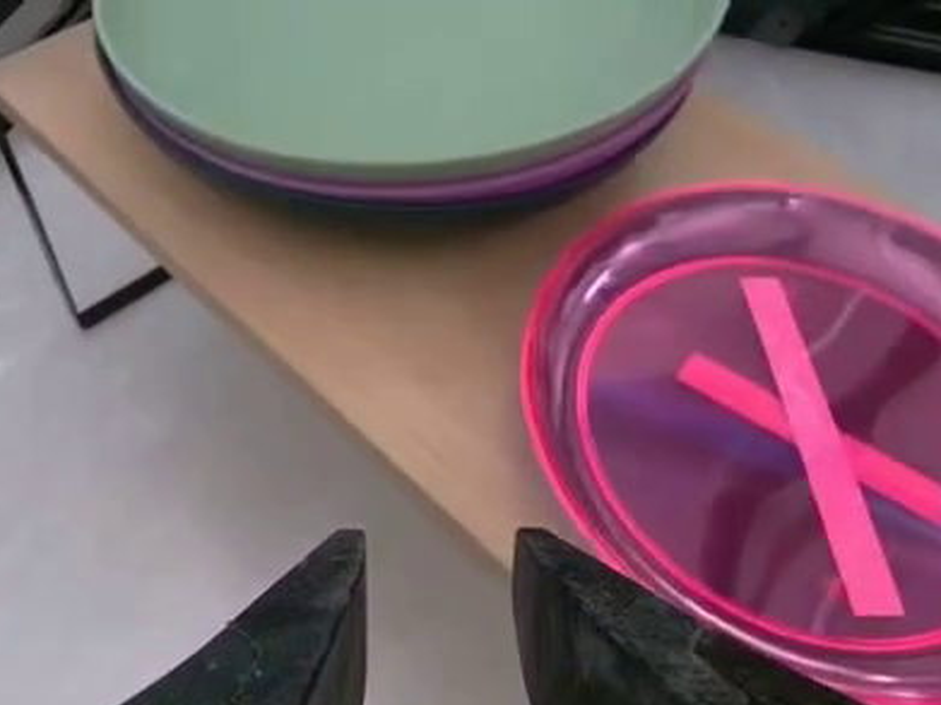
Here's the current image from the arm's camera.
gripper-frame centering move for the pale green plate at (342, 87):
0.021 m to the left; 0.078 m up.
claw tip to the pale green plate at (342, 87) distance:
0.206 m.
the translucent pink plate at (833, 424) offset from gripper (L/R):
0.118 m to the right.
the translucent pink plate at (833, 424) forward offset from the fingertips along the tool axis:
0.109 m.
